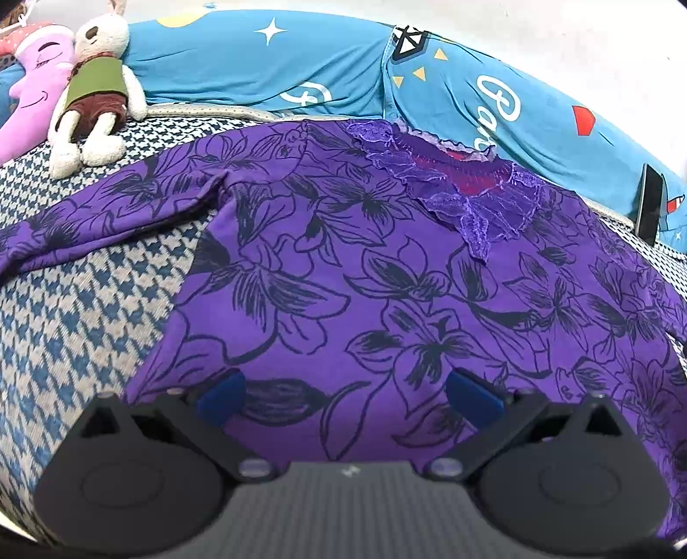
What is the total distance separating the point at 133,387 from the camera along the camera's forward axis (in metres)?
0.135

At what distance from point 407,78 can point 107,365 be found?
0.482 m

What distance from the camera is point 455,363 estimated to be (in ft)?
0.599

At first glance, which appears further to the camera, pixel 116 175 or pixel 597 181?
pixel 597 181

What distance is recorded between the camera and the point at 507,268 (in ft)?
0.866

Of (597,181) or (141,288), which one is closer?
(141,288)

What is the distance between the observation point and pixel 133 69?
0.381 meters

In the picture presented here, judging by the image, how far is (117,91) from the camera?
0.322 metres

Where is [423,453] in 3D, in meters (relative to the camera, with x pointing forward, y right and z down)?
(0.138, 0.039, 0.084)

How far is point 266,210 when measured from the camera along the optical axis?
0.801ft

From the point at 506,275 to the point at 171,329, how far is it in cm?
25.6

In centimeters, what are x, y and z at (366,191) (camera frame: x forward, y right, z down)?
(29.5, 2.1, -8.2)

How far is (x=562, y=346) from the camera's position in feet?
0.693

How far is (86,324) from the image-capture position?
0.525 feet

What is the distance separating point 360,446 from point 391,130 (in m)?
0.361

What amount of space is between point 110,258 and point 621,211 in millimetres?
772

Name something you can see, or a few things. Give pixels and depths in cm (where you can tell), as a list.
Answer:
- houndstooth cover [83, 309]: 16.4 cm
- long blue printed cushion [300, 61]: 39.4 cm
- plush rabbit [96, 83]
- pink plush [31, 92]

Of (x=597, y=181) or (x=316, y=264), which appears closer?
(x=316, y=264)
